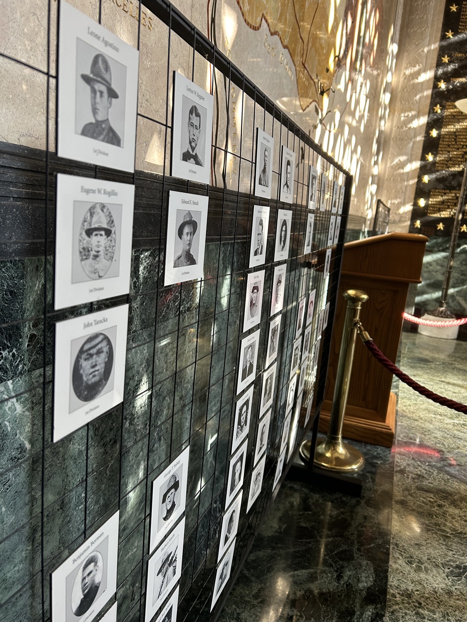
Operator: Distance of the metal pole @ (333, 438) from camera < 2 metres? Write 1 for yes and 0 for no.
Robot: 0
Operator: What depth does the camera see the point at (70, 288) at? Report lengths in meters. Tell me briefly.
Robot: Approximately 0.94 metres.
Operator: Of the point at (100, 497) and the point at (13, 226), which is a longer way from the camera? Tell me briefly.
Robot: It would be the point at (100, 497).
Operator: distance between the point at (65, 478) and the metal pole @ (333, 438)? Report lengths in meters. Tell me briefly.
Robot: 2.83 metres
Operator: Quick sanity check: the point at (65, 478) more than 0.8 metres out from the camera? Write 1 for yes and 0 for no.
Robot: 1
